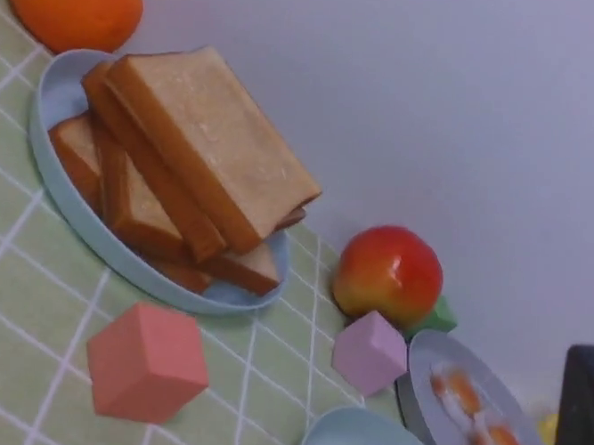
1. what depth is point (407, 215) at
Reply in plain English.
The camera is separated from point (407, 215) by 24.5 inches.
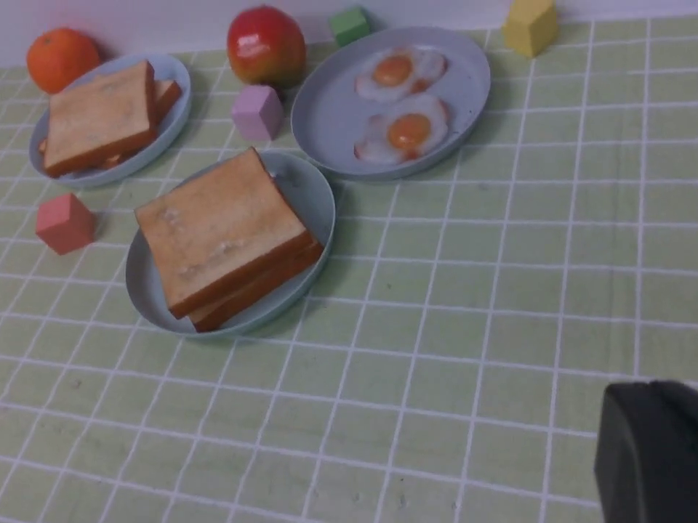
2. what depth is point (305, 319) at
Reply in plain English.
The camera is separated from point (305, 319) by 19.8 inches.
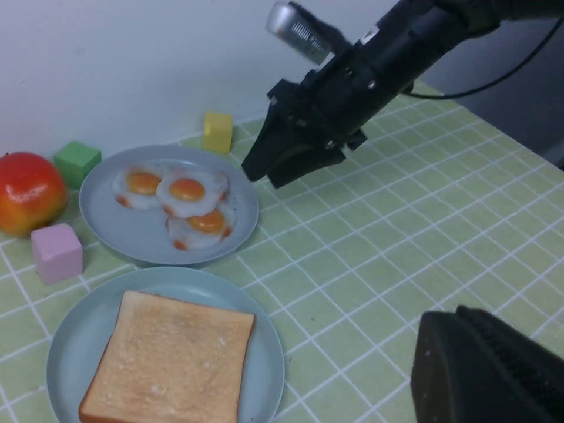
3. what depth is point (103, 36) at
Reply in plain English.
The camera is separated from point (103, 36) by 20.4 inches.
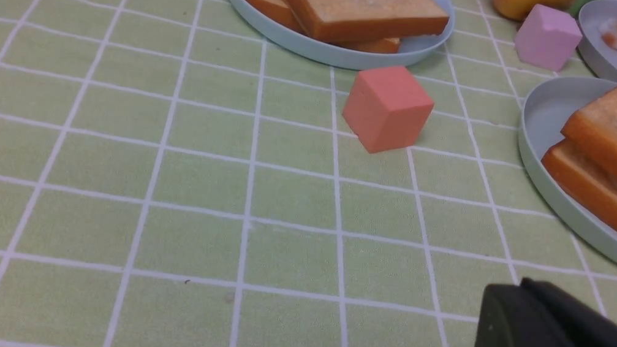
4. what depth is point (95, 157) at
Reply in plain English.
The camera is separated from point (95, 157) by 10.6 inches.
